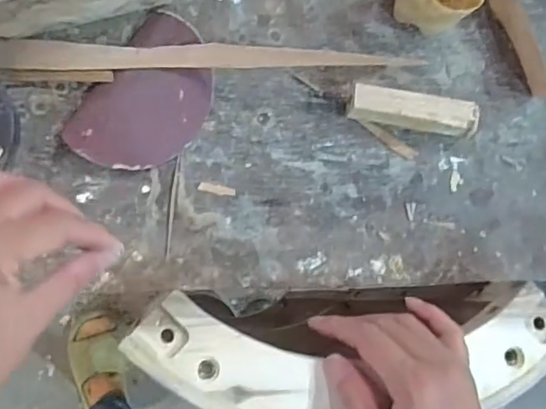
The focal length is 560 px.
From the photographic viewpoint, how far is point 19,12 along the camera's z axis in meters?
0.34

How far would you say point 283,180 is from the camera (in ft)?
1.36

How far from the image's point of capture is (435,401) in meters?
0.32

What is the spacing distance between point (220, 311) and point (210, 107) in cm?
67.3

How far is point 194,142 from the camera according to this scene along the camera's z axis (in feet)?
1.33

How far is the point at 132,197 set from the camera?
39.3 cm

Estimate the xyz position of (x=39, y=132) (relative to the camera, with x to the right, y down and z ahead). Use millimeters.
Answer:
(-168, -52, 384)

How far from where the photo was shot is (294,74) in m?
0.42

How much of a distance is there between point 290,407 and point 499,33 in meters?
0.33

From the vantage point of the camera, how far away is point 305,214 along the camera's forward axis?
41.6 centimetres

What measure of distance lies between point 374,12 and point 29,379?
3.451 feet

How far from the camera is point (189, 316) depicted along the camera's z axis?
1.143ft

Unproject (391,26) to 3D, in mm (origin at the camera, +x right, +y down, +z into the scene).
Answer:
(92, -141, 440)

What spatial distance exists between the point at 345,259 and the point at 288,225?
0.05 metres

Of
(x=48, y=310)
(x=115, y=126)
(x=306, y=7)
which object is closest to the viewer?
(x=48, y=310)

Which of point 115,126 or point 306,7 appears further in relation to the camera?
point 306,7

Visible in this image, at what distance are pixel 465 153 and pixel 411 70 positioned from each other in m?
0.08

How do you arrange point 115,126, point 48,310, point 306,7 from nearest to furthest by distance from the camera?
point 48,310 < point 115,126 < point 306,7

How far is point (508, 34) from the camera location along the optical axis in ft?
1.50

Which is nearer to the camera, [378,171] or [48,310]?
[48,310]

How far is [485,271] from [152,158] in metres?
0.26

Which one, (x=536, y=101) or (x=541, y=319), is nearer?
(x=541, y=319)

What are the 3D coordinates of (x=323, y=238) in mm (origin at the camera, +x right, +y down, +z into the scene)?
(36, 25, 416)
